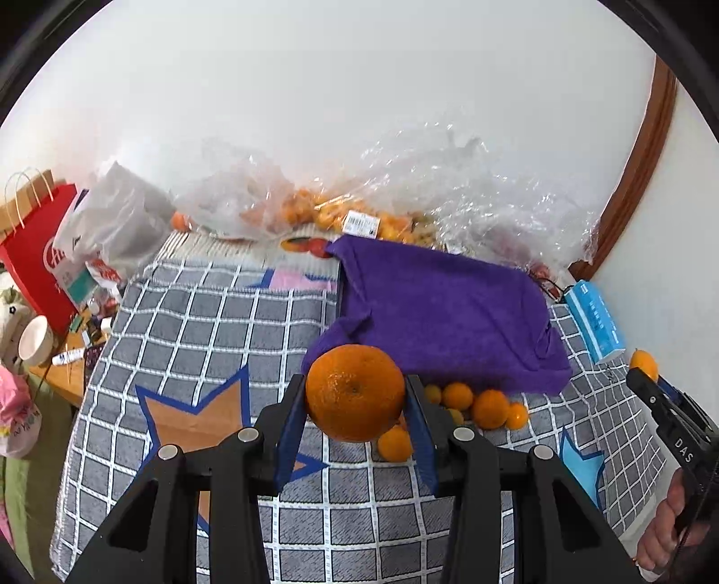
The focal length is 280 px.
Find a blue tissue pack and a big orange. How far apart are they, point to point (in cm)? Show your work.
Blue tissue pack: pixel (578, 301), depth ≈ 39.7 cm
Big orange: pixel (355, 384), depth ≈ 9.8 cm
Offset in the image plane ≈ 42.6 cm
Depth offset = 39.7 - 9.8 = 29.9 cm
Total distance = √(offset in the image plane² + depth offset²) = √(42.6² + 29.9²) = 52.0 cm
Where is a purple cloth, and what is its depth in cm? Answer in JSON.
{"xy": [448, 317], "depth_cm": 35.5}
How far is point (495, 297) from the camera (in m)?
0.40
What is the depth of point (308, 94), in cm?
33.6
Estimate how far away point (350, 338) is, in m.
0.28
